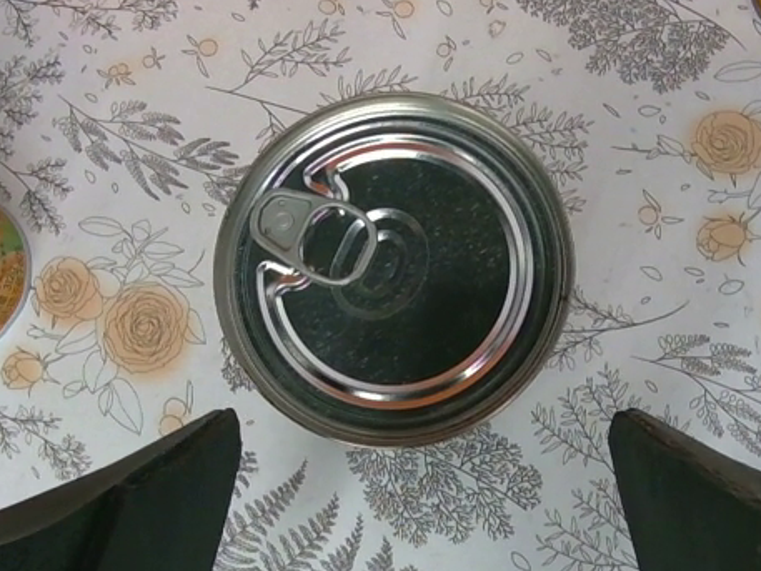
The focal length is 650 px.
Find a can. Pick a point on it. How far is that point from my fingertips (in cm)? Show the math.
Where the fingertips would meet: at (425, 423), depth: about 14.9 cm
Can: at (395, 263), depth: about 15.7 cm
Forward = object depth - fingertip depth = 15.7 - 14.9 = 0.8 cm
Right of the fingertips: about -0.7 cm
Down from the fingertips: about -3.7 cm
Distance = sqrt(forward^2 + right^2 + down^2) = sqrt(0.8^2 + (-0.7)^2 + (-3.7)^2) = 3.8 cm
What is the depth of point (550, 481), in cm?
25.0
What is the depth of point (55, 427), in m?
0.272
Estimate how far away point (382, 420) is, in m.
0.153
